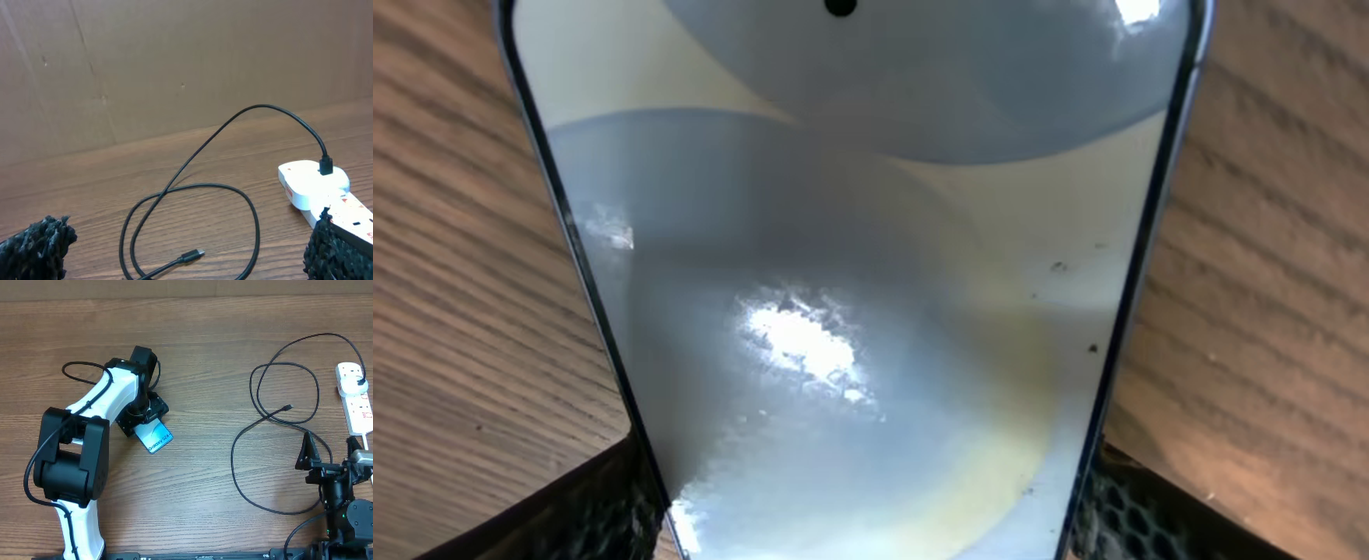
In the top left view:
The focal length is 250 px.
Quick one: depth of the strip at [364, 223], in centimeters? approx. 26.5 centimeters
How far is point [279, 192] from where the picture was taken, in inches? approx. 14.7 inches
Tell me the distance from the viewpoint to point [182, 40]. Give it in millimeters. approx. 553 millimeters
